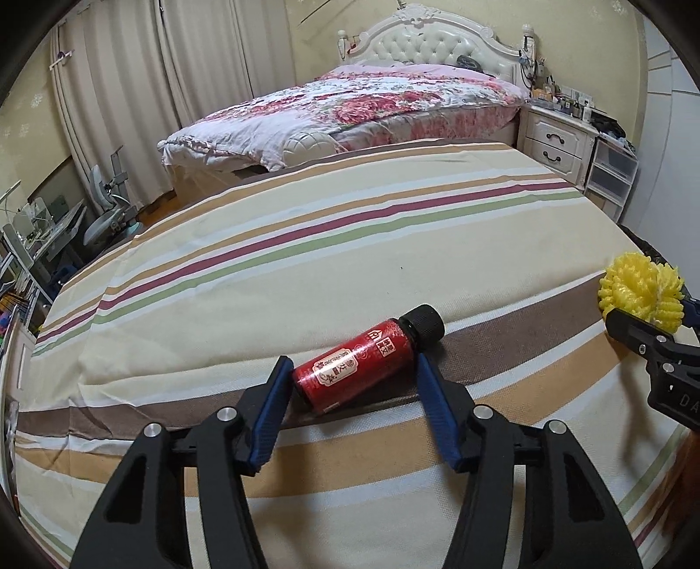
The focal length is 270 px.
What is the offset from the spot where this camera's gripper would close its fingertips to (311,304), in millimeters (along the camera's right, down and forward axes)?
(-25, -29, 26)

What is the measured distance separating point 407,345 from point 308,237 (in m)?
0.12

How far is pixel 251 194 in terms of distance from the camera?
26.8 cm

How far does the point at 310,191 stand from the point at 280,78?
310.2cm

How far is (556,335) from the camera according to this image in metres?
0.12

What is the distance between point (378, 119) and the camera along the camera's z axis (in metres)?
0.52

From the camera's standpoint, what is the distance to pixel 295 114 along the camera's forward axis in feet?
1.64

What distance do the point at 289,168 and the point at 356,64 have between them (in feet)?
7.86

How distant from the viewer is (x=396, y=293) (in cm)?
15.4

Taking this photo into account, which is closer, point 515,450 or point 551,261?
point 515,450

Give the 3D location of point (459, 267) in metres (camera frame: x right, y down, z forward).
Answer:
(0.067, -0.017, 0.160)

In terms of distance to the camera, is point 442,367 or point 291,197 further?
point 291,197

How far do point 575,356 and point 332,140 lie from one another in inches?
17.78

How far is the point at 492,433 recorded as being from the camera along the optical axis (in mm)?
64

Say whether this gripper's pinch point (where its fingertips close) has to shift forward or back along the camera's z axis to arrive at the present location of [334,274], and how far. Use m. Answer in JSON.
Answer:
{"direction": "forward", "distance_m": 0.040}

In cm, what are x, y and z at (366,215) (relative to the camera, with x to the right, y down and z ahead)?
(1.0, -6.3, 20.8)

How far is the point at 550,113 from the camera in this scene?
1.00 meters

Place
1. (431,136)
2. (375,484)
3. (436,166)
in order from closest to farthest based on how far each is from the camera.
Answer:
(375,484) < (436,166) < (431,136)

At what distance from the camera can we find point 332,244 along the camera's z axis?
0.19 metres

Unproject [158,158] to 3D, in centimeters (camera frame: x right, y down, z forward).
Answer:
(-182.2, -126.9, 176.5)

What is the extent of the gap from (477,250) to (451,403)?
0.12 metres

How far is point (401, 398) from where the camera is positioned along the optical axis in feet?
0.37

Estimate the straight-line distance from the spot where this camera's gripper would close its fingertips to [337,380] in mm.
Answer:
28

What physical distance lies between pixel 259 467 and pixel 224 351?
93 millimetres

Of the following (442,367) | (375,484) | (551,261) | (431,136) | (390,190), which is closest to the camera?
(375,484)

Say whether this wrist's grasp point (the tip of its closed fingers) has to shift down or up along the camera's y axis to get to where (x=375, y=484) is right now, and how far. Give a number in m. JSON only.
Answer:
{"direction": "down", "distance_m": 0.044}
